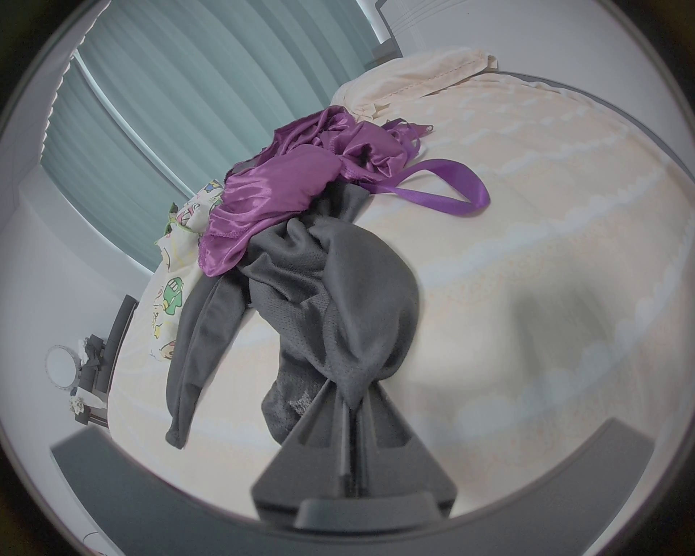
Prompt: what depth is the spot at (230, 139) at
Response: Estimated at 0.989 m.

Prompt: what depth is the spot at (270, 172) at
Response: Estimated at 0.151 m.

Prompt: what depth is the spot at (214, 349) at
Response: Estimated at 0.144 m.

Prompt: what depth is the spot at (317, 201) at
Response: Estimated at 0.157 m.

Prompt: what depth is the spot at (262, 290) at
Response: Estimated at 0.129 m.

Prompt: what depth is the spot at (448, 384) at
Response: Estimated at 0.070 m.

